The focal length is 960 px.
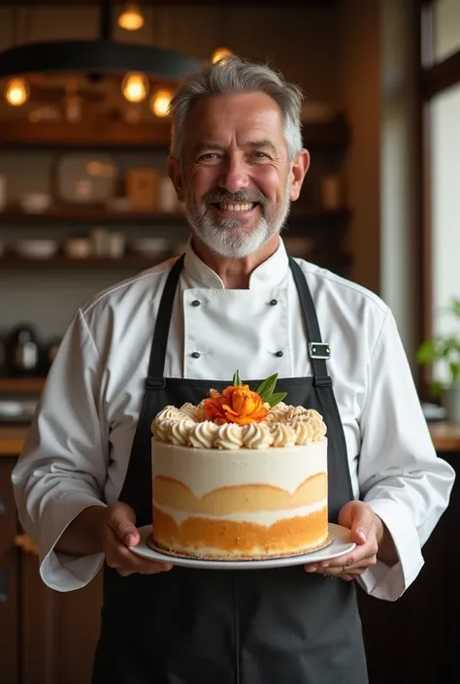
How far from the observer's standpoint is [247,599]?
5.45ft

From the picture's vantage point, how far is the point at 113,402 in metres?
1.76

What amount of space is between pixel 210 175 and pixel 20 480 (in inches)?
26.3

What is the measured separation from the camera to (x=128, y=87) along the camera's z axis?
3658mm

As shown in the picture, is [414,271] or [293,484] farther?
[414,271]

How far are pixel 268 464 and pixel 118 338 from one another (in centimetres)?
51

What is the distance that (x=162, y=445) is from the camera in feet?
4.76

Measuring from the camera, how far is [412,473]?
1757 millimetres

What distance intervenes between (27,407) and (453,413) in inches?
65.8

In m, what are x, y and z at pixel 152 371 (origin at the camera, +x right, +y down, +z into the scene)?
(-0.14, 0.05, 1.76)

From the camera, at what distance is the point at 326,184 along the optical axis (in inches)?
229

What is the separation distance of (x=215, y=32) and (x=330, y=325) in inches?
187

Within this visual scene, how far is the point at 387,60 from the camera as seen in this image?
16.6 ft

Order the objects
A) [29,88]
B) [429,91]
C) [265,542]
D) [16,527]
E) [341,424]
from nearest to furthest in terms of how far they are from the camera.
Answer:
1. [265,542]
2. [341,424]
3. [16,527]
4. [29,88]
5. [429,91]

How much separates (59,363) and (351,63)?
171 inches

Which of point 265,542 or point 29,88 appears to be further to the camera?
point 29,88

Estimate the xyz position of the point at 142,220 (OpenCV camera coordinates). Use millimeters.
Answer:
(-557, -769, 6102)

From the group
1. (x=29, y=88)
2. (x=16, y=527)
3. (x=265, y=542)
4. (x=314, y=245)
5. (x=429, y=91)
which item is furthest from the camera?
(x=314, y=245)

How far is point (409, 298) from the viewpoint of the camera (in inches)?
198

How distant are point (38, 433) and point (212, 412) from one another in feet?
1.59

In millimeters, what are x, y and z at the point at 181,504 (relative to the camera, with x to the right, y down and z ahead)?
(-72, 242, 1438)

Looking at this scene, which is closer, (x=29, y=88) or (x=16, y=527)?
(x=16, y=527)

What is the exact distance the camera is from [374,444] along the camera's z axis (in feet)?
5.80
